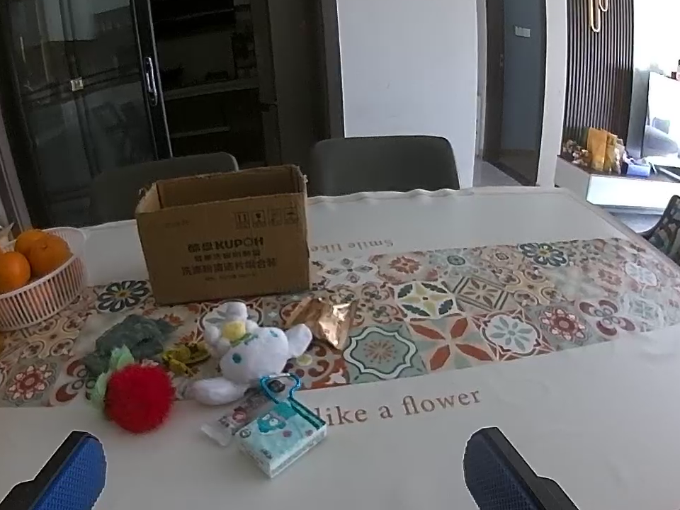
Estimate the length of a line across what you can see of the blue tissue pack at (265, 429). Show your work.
True size ≈ 7.2 cm
Endpoints: (240, 448), (300, 404)
Size in the image = √((300 − 240)² + (448 − 404)²) = 74 px
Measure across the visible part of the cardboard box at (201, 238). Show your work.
True size ≈ 22.7 cm
Endpoints: (141, 245), (306, 226)
Size in the image = √((306 − 141)² + (245 − 226)²) = 166 px
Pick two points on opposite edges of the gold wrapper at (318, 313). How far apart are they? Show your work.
True size ≈ 7.6 cm
Endpoints: (298, 304), (350, 327)
Size in the image = √((350 − 298)² + (327 − 304)²) = 57 px
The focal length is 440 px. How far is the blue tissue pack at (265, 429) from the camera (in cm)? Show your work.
Distance = focal length × true size / size in the image = 440 × 7.2 / 74 = 42.8 cm
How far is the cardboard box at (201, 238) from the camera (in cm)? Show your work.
Distance = focal length × true size / size in the image = 440 × 22.7 / 166 = 60.2 cm
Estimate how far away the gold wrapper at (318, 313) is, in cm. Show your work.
Distance = focal length × true size / size in the image = 440 × 7.6 / 57 = 58.7 cm
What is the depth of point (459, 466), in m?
0.368
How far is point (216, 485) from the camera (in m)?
0.379
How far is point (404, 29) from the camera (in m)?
1.424
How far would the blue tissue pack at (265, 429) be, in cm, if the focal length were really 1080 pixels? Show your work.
Distance = focal length × true size / size in the image = 1080 × 7.2 / 74 = 105.1 cm
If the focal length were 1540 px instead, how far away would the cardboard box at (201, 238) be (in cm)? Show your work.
Distance = focal length × true size / size in the image = 1540 × 22.7 / 166 = 210.6 cm
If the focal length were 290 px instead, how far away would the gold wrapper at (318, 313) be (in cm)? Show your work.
Distance = focal length × true size / size in the image = 290 × 7.6 / 57 = 38.7 cm
